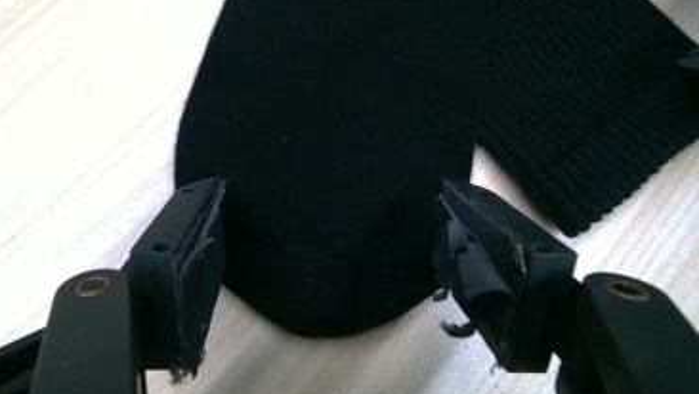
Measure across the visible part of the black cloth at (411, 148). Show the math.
Physical size ~ 14.8 cm
Endpoints: (178, 148), (678, 148)
Apparent size = 678 - 178 = 500 px
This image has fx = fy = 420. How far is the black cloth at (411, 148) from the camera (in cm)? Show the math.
Distance = focal length * physical size / apparent size = 420 * 14.8 / 500 = 12.4 cm
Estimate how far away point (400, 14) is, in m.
0.130
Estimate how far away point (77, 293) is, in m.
0.062
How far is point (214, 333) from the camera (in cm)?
11.1
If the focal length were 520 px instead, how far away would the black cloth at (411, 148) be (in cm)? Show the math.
Distance = focal length * physical size / apparent size = 520 * 14.8 / 500 = 15.4 cm
